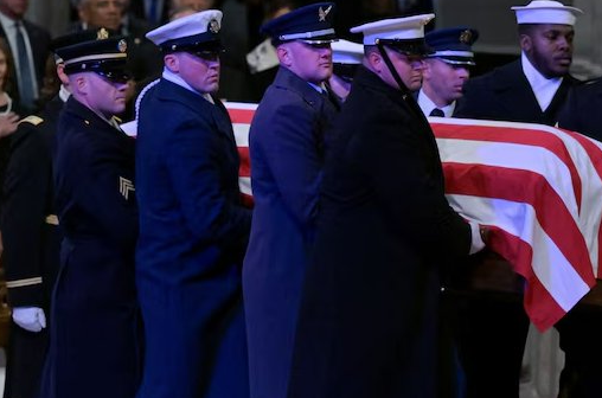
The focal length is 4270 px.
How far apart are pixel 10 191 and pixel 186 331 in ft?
6.48

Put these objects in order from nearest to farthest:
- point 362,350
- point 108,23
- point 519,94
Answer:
point 362,350
point 519,94
point 108,23

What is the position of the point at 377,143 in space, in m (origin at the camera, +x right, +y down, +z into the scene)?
(0.21, -0.15, 11.97)

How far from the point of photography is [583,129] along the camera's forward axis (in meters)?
15.0

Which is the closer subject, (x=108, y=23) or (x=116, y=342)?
(x=116, y=342)

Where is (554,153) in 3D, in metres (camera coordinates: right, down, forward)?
(0.76, -0.14, 12.89)

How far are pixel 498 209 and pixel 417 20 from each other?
835 mm

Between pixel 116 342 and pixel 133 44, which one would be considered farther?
pixel 133 44

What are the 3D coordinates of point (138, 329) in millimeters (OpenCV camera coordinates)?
(-527, 424, 13816)

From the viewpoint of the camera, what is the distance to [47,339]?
49.3 ft

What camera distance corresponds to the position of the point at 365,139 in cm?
1201

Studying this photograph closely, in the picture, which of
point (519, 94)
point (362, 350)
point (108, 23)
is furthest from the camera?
point (108, 23)

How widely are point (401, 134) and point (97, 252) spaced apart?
1882mm

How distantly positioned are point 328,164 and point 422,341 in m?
0.59

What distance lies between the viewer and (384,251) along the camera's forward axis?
1207 cm

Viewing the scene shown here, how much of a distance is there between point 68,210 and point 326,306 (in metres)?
1.68

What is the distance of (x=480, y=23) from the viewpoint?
23.6 metres

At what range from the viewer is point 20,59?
24356 mm

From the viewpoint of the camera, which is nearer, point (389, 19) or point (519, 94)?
point (389, 19)

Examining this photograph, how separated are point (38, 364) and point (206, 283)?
1688mm

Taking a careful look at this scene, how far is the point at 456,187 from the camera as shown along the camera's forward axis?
43.5ft

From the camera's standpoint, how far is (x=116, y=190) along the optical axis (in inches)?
535

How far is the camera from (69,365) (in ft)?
44.5
